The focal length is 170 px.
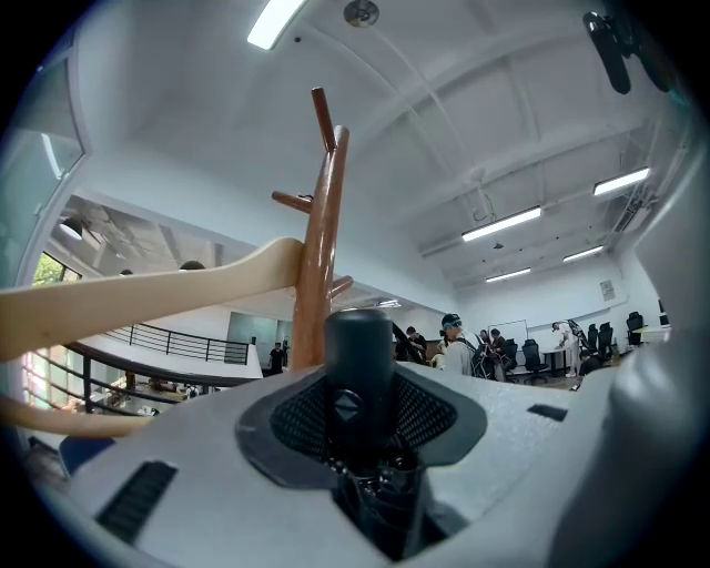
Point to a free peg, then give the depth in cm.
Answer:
(294, 201), 19.1 cm

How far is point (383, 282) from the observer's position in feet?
8.68

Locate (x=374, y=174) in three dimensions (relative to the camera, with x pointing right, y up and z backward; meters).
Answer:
(0.280, 1.720, -2.381)

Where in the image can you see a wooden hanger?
(145,294)

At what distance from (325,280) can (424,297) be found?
3.73 m

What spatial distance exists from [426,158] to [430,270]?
2744 millimetres

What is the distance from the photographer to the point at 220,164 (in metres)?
1.23

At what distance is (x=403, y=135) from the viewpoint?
178.3 centimetres

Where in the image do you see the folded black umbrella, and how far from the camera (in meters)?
(359, 362), 0.087 meters

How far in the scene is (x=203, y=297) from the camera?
2.71 inches

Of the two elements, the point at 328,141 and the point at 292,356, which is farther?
the point at 328,141

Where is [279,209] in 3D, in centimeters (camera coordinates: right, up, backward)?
(-85.0, 81.2, -165.5)

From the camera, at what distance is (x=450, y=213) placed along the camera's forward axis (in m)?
2.84

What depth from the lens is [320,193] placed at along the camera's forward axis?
0.575ft

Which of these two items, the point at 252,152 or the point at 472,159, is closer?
the point at 252,152

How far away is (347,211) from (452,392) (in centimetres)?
262.3

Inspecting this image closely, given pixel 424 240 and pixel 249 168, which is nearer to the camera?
pixel 249 168

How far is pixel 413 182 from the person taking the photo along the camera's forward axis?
95.23 inches

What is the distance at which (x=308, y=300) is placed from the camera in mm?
135

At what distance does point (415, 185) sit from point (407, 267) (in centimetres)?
155.2
